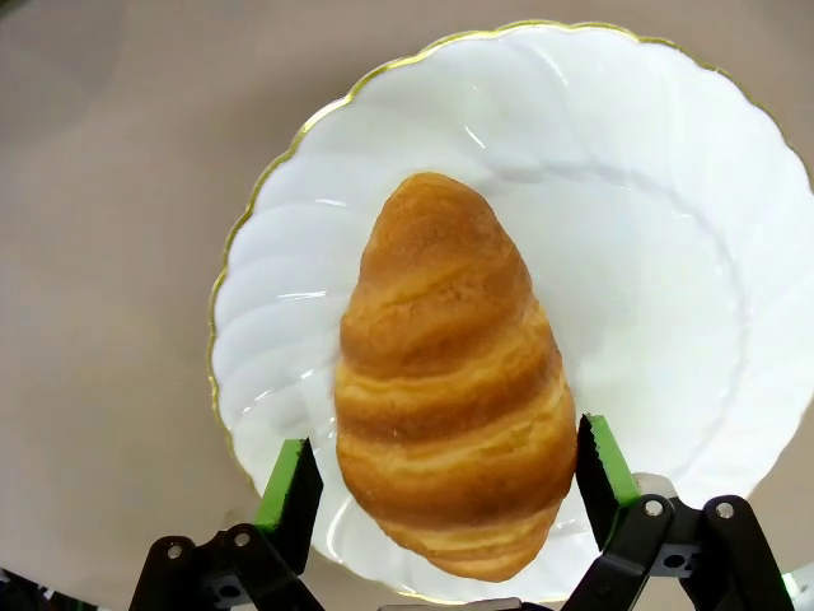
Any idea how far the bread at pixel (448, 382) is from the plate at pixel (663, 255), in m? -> about 0.079 meters
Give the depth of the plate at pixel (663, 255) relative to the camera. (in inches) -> about 4.9 inches
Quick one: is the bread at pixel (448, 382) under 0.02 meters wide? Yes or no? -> no
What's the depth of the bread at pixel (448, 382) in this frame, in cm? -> about 10.6 centimeters
